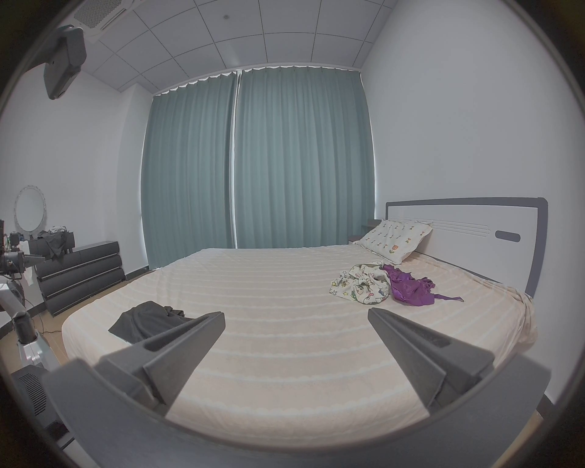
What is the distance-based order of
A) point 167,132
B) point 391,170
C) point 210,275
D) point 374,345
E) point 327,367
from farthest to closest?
1. point 167,132
2. point 391,170
3. point 210,275
4. point 374,345
5. point 327,367

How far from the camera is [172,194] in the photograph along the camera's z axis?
5.929ft

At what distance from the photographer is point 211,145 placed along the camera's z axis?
173.2cm

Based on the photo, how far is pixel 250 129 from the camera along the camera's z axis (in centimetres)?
171.3

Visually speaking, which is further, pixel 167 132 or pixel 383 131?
pixel 167 132

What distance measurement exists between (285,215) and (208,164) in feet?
3.873

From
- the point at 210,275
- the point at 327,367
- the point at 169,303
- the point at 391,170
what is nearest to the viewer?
the point at 327,367

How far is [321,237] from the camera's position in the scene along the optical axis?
1.936m

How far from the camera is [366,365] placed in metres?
0.289

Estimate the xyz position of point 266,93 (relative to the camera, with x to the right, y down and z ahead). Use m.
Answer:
(-0.342, -1.854, 1.642)

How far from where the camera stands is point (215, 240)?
191.1 cm

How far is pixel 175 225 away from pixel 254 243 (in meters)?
1.168

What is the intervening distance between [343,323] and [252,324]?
0.303 meters

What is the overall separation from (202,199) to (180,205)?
13.84 inches

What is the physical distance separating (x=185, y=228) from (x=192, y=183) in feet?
1.996

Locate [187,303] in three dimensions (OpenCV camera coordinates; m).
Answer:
(-0.441, 0.291, 0.563)

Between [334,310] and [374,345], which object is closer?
[374,345]

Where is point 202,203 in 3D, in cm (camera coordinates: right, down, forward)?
(-114.8, -39.2, 184.1)

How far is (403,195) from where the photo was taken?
1.283 m

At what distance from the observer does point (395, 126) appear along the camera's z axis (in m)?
1.220

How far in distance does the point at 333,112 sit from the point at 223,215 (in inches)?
76.07

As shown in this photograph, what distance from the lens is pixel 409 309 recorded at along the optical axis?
0.474 metres

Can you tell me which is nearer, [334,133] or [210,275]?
[210,275]
